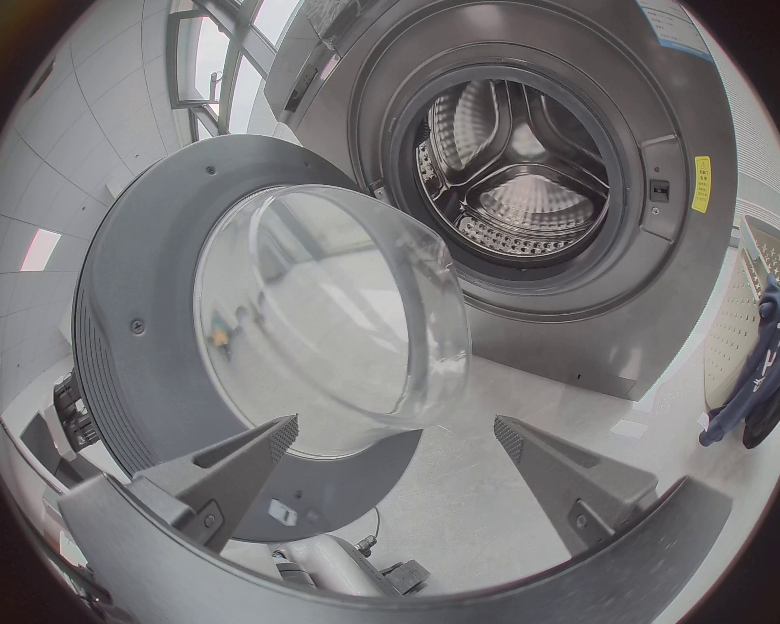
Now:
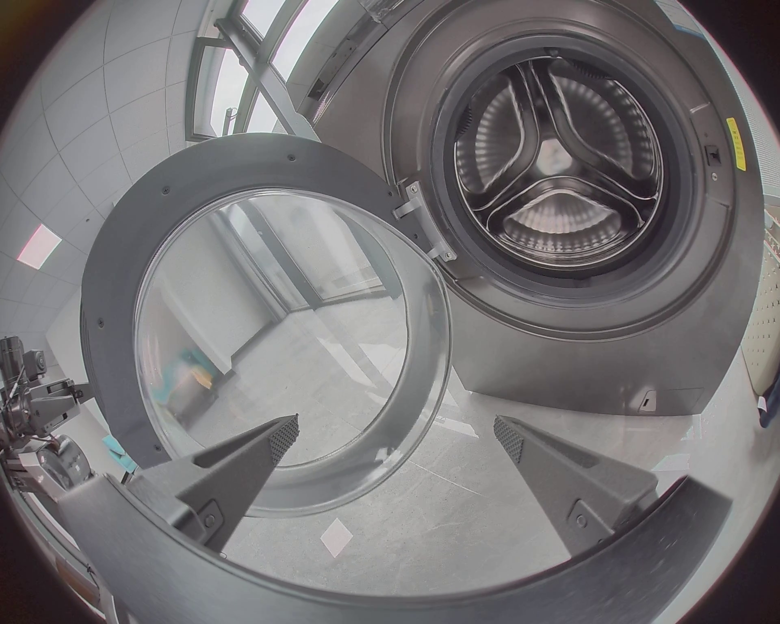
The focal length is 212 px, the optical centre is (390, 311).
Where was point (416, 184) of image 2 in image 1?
[382, 189]
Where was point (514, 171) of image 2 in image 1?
[490, 153]
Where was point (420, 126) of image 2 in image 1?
[379, 144]
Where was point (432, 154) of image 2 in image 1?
[390, 169]
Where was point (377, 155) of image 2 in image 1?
[350, 162]
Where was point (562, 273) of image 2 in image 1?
[506, 263]
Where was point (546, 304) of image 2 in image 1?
[485, 288]
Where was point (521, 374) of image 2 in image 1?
[476, 335]
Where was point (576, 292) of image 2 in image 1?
[508, 283]
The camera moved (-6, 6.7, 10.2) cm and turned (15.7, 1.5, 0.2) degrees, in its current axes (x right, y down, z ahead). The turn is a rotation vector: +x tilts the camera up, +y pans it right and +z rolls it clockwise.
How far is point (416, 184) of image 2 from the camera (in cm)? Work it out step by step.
Same point in image 1: (382, 189)
Lens distortion: too large to triangulate
Estimated depth ~ 27.1 cm
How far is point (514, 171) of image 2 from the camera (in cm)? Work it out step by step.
Same point in image 1: (490, 153)
Lens distortion: too large to triangulate
Estimated depth ~ 38.4 cm
